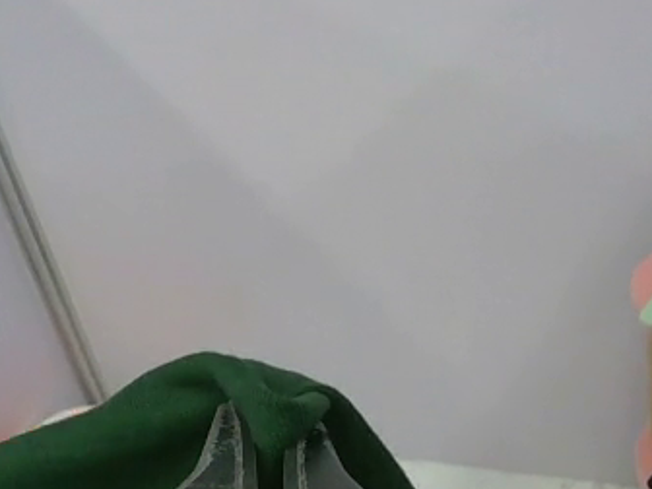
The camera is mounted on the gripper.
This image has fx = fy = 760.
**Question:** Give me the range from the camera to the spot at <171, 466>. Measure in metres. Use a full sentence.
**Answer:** The distance from the camera to the spot at <171, 466> is 0.164 metres.

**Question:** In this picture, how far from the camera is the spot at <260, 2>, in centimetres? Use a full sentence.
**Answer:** The spot at <260, 2> sits 81.4 centimetres from the camera.

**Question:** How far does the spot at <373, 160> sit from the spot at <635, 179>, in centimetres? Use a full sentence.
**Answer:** The actual distance between the spot at <635, 179> and the spot at <373, 160> is close to 26.2 centimetres.

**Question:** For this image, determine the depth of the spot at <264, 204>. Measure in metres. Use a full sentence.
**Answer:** The camera sees the spot at <264, 204> at a depth of 0.923 metres.

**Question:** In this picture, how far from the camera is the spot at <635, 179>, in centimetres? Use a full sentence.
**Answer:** From where the picture was taken, the spot at <635, 179> is about 73.2 centimetres away.

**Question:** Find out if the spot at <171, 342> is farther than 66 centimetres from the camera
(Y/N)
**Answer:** Y.

